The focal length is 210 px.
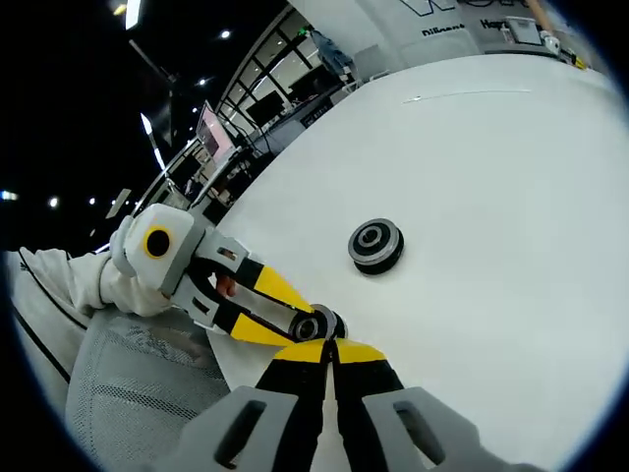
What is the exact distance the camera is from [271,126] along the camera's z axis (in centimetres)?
227.7

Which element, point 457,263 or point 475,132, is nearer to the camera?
point 457,263

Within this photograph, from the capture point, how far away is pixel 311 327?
13.4cm

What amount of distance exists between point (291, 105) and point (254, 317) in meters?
2.589

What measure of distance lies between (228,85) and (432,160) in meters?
5.328

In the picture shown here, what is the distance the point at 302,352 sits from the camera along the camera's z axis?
0.086 meters

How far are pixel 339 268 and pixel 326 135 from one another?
42.9 centimetres

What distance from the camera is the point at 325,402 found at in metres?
0.108

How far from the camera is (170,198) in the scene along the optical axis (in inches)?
172.76

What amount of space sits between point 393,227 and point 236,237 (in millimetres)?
338

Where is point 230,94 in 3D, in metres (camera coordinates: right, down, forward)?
(-2.371, -3.691, 3.886)

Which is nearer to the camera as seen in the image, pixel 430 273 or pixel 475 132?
pixel 430 273

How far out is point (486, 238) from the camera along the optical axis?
4.45 inches

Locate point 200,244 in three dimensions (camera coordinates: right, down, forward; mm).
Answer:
(-117, 3, 170)

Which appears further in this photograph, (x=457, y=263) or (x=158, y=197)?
(x=158, y=197)

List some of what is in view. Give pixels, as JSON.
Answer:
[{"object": "rubber ring", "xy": [337, 324]}]

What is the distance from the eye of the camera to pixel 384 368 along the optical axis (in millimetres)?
74

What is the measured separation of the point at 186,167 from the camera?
2904mm
